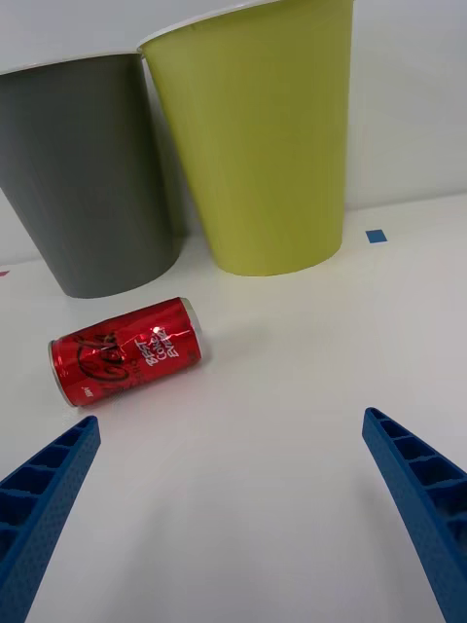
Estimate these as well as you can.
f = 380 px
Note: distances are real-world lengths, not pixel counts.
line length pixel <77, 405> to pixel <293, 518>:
0.17m.
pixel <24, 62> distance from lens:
0.47m.
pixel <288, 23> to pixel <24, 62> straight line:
0.36m.
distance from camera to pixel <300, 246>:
0.39m.
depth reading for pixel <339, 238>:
0.43m.
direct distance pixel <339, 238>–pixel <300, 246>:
0.06m.
